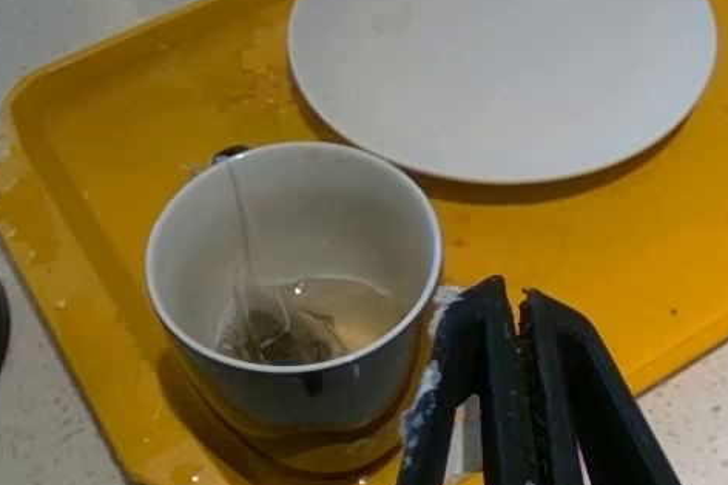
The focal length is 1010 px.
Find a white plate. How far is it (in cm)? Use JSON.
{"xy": [500, 20], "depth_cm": 49.4}
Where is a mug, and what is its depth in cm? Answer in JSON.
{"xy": [341, 213], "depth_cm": 33.9}
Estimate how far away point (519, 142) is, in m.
0.448
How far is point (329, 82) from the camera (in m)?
0.463
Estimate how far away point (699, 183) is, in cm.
44.6
